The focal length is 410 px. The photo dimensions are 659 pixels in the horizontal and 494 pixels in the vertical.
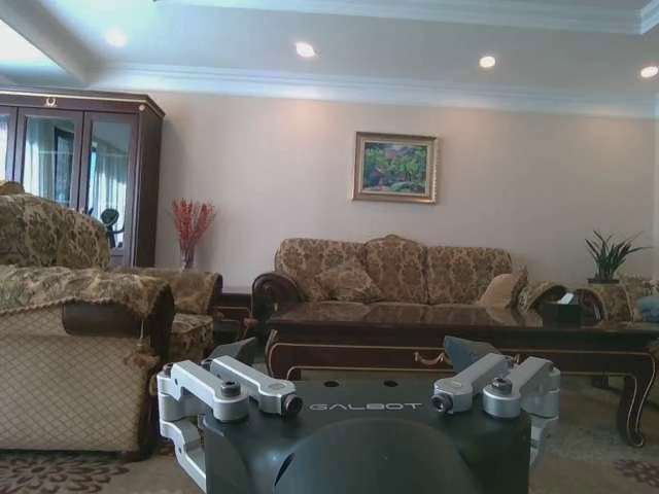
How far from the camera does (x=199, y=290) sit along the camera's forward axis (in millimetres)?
2198

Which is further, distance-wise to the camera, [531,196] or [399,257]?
[531,196]

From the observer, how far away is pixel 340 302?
115.71 inches

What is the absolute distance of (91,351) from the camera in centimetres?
138.0

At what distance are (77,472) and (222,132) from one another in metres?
3.001

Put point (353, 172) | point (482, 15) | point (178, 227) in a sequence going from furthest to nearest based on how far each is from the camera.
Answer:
point (353, 172) > point (178, 227) > point (482, 15)

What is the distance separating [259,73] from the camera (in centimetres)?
370.0

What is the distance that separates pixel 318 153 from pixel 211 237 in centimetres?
123.9

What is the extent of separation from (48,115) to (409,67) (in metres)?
3.010

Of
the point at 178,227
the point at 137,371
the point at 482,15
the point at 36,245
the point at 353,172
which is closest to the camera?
the point at 137,371

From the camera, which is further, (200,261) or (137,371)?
(200,261)

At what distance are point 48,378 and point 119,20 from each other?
276.8cm

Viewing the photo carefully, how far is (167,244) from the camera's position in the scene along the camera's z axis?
3634 millimetres

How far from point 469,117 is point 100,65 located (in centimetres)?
343.6

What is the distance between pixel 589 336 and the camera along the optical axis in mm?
1688

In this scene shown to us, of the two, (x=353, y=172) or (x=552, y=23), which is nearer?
(x=552, y=23)

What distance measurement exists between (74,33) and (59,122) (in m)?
0.713

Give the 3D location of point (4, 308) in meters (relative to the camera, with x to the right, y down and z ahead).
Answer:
(-1.013, 0.173, 1.246)

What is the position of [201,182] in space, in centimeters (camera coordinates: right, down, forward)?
(-117.7, -63.5, 367.2)

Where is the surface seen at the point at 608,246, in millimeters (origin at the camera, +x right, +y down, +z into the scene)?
(2647, -58, 3836)

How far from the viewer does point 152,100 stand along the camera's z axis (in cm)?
336.0

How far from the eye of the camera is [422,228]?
148.19 inches

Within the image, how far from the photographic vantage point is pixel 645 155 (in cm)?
388.9
